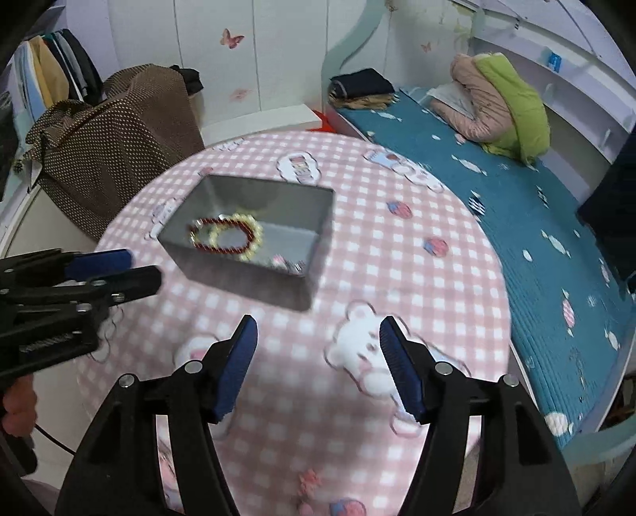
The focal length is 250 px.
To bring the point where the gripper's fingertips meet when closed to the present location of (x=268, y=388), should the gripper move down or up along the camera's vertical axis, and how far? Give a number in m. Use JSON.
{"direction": "down", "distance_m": 0.070}

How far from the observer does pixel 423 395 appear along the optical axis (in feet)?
0.210

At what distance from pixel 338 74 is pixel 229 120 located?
69.2cm

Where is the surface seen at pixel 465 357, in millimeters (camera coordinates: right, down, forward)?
(137, 92, 183)

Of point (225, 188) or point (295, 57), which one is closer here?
point (225, 188)

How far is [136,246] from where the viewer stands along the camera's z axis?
266mm

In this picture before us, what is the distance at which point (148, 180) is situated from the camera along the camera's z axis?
0.580 metres

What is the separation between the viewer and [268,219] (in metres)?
0.270

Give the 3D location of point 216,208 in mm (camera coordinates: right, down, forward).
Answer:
(-120, -58, 268)

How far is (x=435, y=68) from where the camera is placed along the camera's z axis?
1190mm

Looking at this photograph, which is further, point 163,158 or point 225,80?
point 225,80

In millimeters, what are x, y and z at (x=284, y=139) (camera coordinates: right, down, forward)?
(-58, -209, 393)

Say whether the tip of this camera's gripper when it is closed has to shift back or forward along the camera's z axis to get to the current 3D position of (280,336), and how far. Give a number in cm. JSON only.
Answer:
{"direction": "forward", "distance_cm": 7.5}

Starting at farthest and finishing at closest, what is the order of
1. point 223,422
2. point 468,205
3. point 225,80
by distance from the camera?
1. point 225,80
2. point 468,205
3. point 223,422

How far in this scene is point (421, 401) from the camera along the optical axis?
0.205 ft

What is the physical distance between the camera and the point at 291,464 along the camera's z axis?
0.458ft

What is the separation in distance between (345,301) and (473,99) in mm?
1334

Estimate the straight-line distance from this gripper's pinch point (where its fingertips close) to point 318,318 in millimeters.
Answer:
86

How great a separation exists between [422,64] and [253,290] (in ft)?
5.979

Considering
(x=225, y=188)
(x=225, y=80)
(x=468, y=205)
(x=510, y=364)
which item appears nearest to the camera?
(x=225, y=188)

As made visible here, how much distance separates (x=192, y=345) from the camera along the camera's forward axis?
0.196 m

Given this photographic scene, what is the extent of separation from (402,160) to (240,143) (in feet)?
0.927

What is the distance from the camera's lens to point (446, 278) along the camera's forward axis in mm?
232

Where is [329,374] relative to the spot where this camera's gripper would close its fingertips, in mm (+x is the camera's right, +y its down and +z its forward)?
(9, 59, 55)

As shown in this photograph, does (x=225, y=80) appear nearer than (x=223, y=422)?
No

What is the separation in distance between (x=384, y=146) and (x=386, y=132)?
137 millimetres

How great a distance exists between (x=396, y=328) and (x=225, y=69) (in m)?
1.441
